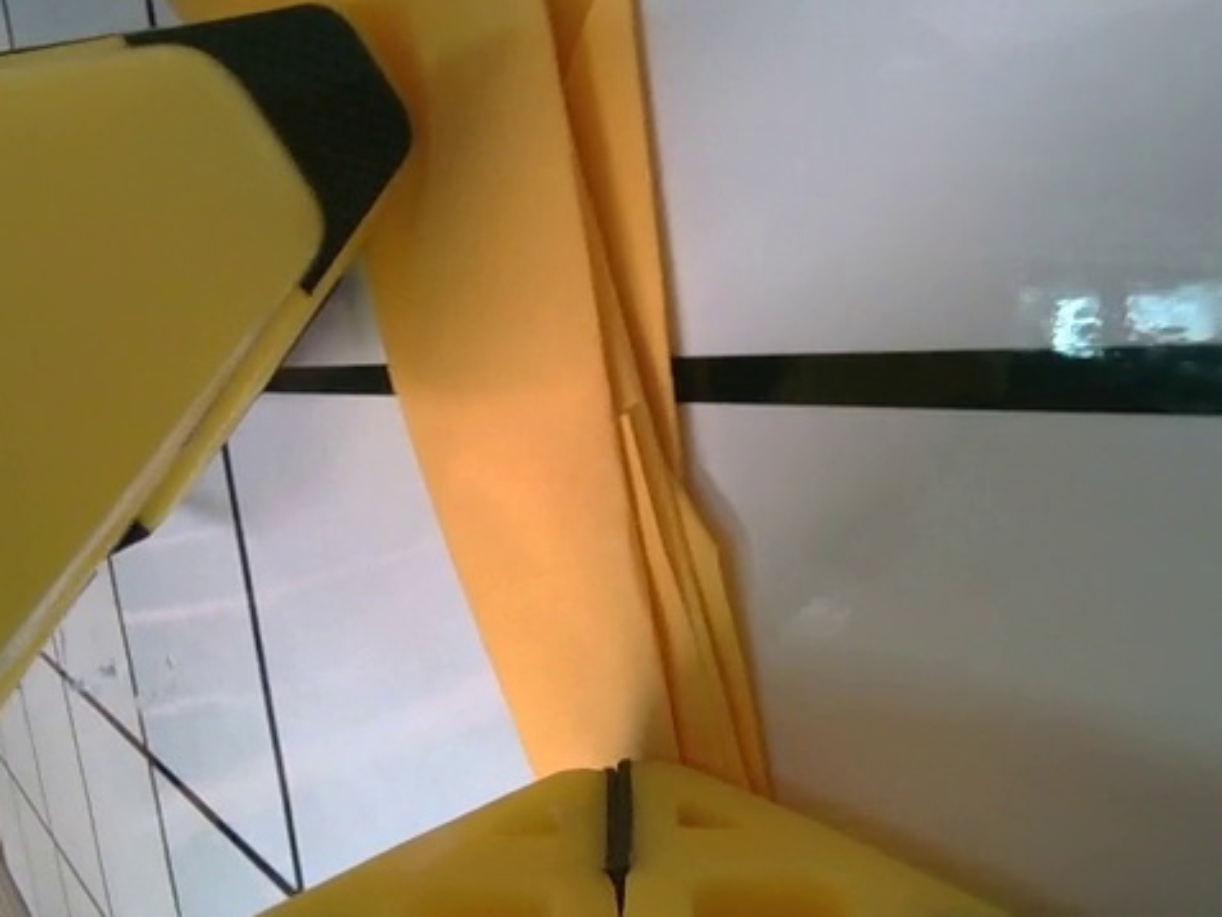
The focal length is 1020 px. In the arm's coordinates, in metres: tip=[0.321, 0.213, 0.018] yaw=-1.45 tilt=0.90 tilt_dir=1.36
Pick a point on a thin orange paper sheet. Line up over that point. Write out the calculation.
Thin orange paper sheet: at (511, 249)
Going straight down, the gripper lands at: (681, 798)
Offset right in the picture: about -0.015 m
Offset up in the picture: about 0.053 m
Picture right, in the arm's axes = (cos(yaw), sin(yaw)) = (cos(-1.45), sin(-1.45)) = (0.121, -0.993)
Picture up, in the arm's axes = (-sin(yaw), cos(yaw)) = (0.993, 0.121)
Move = offset right * picture right + offset up * picture up = -0.015 * (0.121, -0.993) + 0.053 * (0.993, 0.121) = (0.051, 0.021) m
Goal = tip + move = (0.321, 0.213) + (0.051, 0.021) = (0.372, 0.234) m
Distance to move = sqrt(0.051^2 + 0.021^2) = 0.055 m
Already lined up (within 0.02 m)? 0.055 >= 0.02, so no
